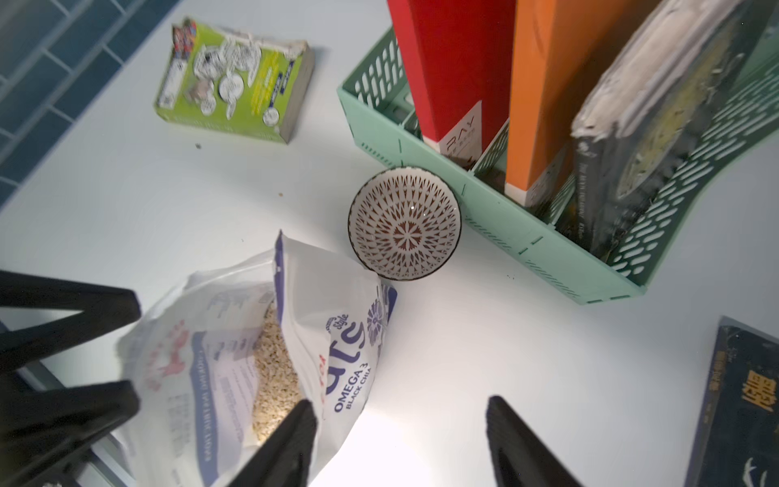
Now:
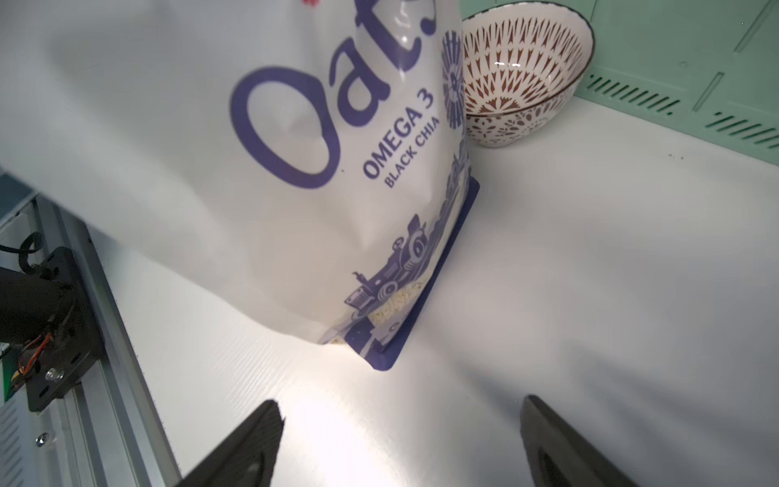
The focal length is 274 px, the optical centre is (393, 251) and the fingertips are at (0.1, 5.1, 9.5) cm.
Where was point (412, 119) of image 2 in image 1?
[357, 374]
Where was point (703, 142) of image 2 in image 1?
[524, 269]
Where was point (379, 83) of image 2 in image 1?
[339, 370]
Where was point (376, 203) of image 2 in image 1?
[343, 416]
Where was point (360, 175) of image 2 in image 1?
[334, 412]
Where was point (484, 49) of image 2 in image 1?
[395, 189]
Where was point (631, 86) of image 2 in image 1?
[488, 231]
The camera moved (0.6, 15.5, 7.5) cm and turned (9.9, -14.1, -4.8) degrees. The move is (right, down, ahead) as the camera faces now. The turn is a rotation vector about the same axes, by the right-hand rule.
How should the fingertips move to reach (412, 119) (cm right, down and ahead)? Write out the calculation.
In image 1: (357, 374)
Lens distortion: small, but non-square pixels can throw off triangulation
Estimated depth ≈ 10.1 cm
Right of the camera ≈ 0.7 cm
Down from the camera ≈ -4.6 cm
Offset = (right, down, depth) - fingertips = (0.7, -4.6, 10.1) - (0.1, 5.1, 9.5) = (0.6, -9.7, 0.6) cm
If I closed now, would that point be between the fingertips? no
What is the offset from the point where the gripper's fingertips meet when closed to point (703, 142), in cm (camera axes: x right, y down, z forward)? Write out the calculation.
In image 1: (524, 269)
Lens distortion: small
With the camera's turn undone = (524, 269) rotated by (-9.9, 14.1, 4.8) degrees = (622, 342)
Shift in y = 342 - 142 = 200 px
Pixels from centre = 342 - 251 = 91 px
Depth = (focal length · move down - pixels from centre · move ahead) / shift = (274 · 15.5 - 91 · 7.5) / 200 = (4247 - 682.5) / 200 = 3564.5 / 200 = 17.8 cm
Right of the camera ≈ 20.2 cm
Down from the camera ≈ -6.7 cm
Offset = (right, down, depth) - fingertips = (20.2, -6.7, 17.8) - (0.1, 5.1, 9.5) = (20.1, -11.8, 8.3) cm
If I closed now, would that point be between the fingertips? no
